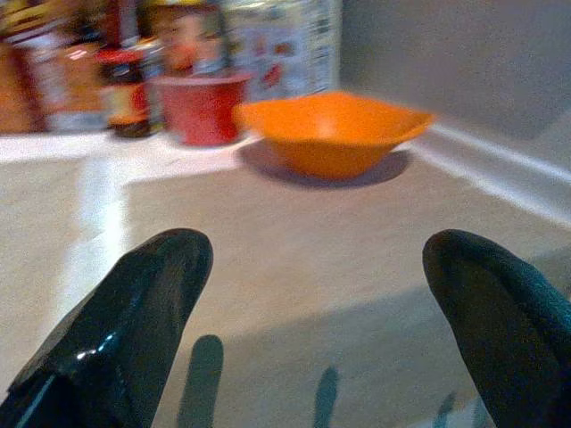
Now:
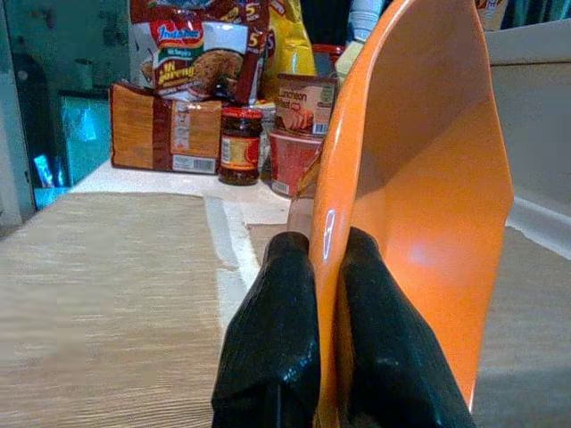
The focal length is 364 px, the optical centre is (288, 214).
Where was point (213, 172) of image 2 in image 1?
[104, 127]
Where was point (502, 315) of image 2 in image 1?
[362, 251]
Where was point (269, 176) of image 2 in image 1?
[167, 125]
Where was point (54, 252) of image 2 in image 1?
out of view
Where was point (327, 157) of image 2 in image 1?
moved
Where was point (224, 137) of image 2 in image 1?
[103, 87]
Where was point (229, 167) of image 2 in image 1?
[116, 120]
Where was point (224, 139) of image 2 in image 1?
[104, 89]
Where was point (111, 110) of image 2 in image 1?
out of view
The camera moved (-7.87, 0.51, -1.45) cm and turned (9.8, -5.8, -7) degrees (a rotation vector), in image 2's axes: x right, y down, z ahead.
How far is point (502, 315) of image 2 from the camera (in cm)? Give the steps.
Same point in image 1: (362, 251)
Lens distortion: small
With the camera's turn undone = (362, 251) rotated by (-9.8, 5.8, 7) degrees = (395, 329)
Disparity in x = 395 − 502 = -107 px
Pixels from centre = 395 − 288 = 107 px
Depth = (focal length × move right − pixels from centre × move ahead) ÷ disparity = (364 × (-7.87) − 107 × (-1.45)) ÷ (-107) = (-2864.68 − (-155.15)) ÷ (-107) = -2709.53 ÷ (-107) = 25.3 cm
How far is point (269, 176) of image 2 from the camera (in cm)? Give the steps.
Same point in image 1: (167, 125)
Lens distortion: small
With the camera's turn undone = (167, 125) rotated by (-9.8, 5.8, 7) degrees = (217, 179)
Disparity in x = 217 − 269 = -52 px
Pixels from centre = 217 − 288 = -71 px
Depth = (focal length × move right − pixels from centre × move ahead) ÷ disparity = (364 × (-7.87) − (-71) × (-1.45)) ÷ (-52) = (-2864.68 − 102.95) ÷ (-52) = -2967.63 ÷ (-52) = 57.1 cm
